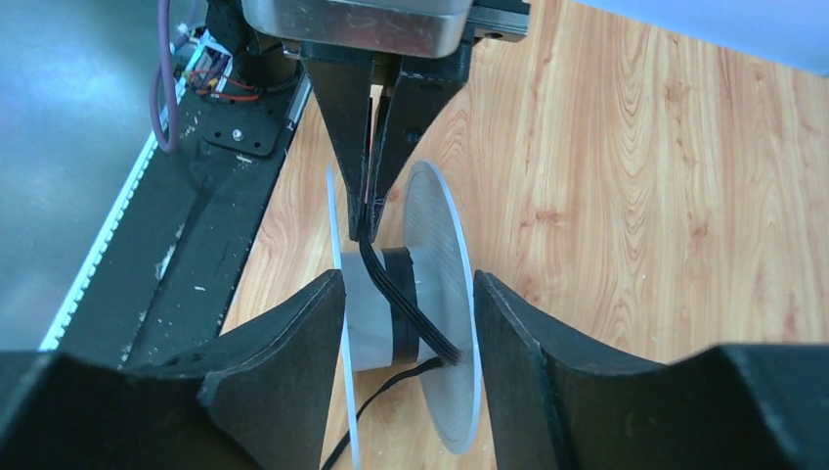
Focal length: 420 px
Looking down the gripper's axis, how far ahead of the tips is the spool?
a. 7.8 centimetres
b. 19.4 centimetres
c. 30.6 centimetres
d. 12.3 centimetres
a
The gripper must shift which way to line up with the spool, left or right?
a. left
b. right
b
